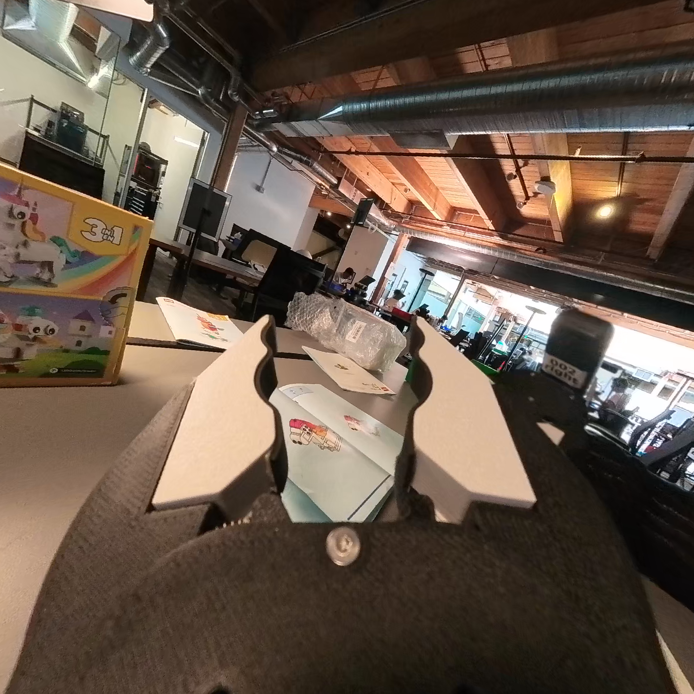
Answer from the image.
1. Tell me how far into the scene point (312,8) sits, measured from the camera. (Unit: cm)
315.3 centimetres.
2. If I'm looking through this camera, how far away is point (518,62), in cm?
235.1 centimetres.
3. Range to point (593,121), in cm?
199.9 centimetres.
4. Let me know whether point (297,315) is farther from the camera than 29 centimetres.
Yes.
